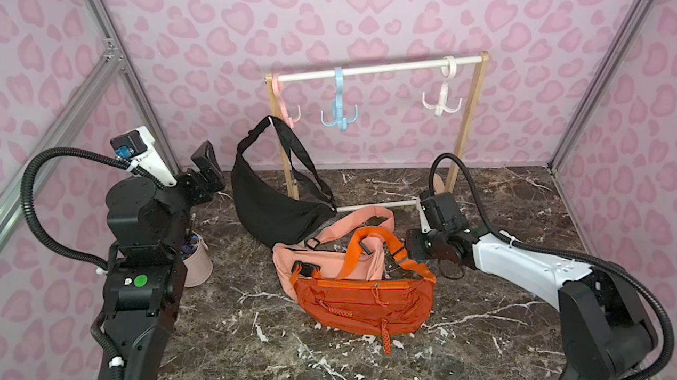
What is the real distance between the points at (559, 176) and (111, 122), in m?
1.291
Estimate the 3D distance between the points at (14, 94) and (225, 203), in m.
0.547
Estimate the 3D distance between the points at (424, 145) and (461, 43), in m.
0.327
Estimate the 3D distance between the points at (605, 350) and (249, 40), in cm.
92.4
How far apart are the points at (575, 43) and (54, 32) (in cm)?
114.2
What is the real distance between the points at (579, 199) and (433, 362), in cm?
68.4
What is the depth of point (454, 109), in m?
0.860
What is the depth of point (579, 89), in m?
1.071
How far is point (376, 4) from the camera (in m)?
0.909
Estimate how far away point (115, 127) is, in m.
0.981
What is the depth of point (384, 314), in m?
0.893
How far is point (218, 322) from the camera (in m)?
0.920
